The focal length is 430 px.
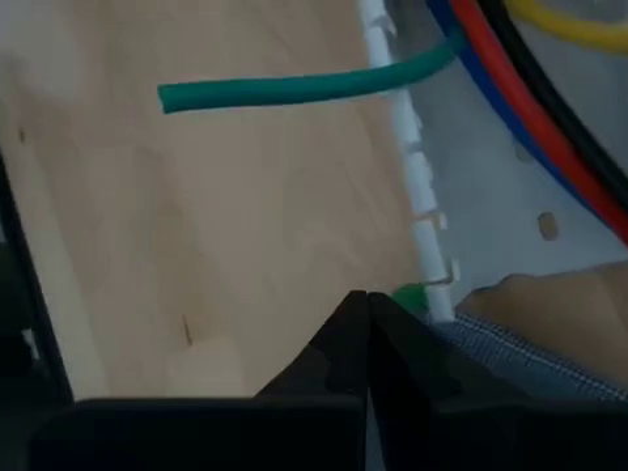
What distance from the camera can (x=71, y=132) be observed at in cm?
22.2

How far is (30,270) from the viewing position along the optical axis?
0.798 feet

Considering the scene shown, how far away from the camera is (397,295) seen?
13.8 centimetres

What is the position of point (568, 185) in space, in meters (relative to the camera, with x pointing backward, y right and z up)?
(-0.103, 0.063, 0.013)

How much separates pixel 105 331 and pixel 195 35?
0.15m

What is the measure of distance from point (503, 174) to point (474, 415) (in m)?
0.09

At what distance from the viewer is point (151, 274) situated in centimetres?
19.6

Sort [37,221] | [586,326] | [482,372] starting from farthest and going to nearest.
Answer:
[37,221] → [586,326] → [482,372]

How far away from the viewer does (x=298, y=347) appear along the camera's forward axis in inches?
6.24

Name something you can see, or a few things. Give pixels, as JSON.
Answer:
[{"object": "cables", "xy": [560, 131]}]

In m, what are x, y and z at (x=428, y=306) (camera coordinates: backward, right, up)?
(-0.128, 0.035, -0.022)

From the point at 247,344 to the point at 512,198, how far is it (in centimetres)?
11.1

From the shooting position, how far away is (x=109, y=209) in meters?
0.21

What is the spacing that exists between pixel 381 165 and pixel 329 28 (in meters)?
0.05

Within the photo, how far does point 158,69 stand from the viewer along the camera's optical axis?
0.627 feet

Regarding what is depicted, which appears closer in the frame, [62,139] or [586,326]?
[586,326]

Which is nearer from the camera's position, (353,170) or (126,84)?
(353,170)

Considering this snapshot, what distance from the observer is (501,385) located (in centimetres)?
6.0
